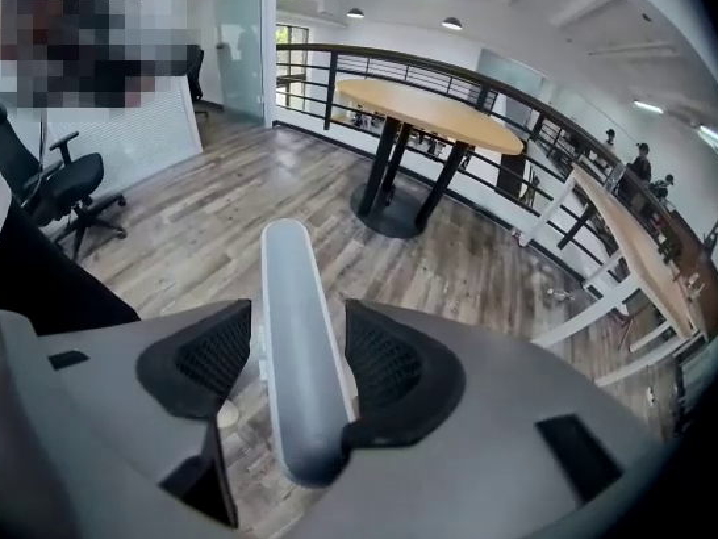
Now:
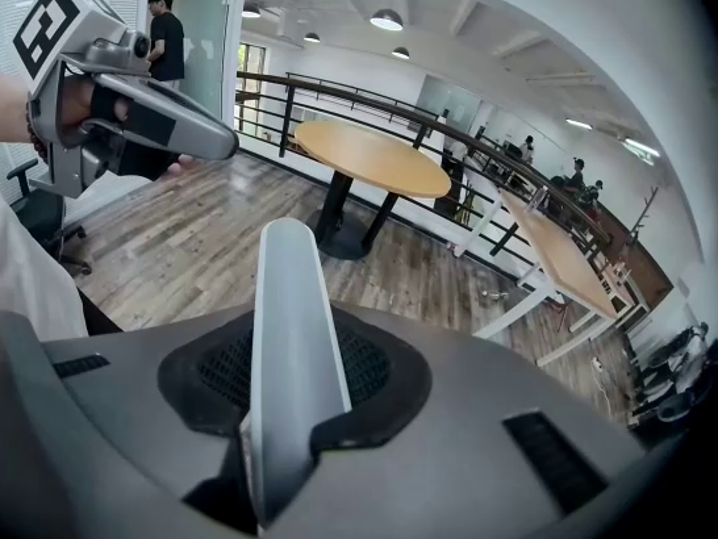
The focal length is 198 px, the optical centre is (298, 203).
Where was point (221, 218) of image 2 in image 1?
[259, 188]
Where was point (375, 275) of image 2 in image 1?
[429, 258]
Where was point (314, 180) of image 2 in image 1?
[362, 153]
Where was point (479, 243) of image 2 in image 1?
[546, 232]
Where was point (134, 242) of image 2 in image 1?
[171, 209]
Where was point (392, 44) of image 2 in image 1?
[441, 14]
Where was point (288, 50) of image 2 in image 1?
[332, 29]
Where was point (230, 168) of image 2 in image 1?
[273, 142]
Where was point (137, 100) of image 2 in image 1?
moved
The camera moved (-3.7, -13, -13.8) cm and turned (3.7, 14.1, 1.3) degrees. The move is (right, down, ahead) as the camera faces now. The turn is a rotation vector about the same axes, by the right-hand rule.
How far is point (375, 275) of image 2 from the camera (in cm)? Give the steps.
Match in image 1: (429, 258)
Lens distortion: too large to triangulate
Estimated depth ≈ 130.9 cm
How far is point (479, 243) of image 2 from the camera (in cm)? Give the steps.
Match in image 1: (546, 232)
Lens distortion: too large to triangulate
Estimated depth ≈ 163.3 cm
